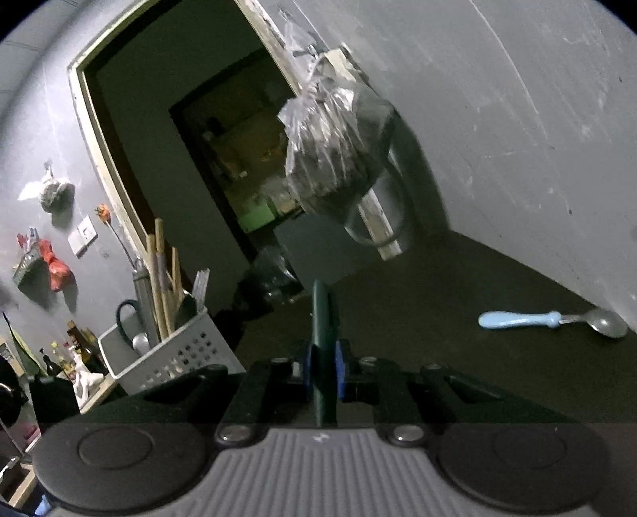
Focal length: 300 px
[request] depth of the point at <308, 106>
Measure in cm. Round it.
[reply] 51 centimetres.
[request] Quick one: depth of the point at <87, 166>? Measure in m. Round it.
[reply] 0.81 metres.
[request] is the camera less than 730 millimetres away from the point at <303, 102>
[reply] Yes.
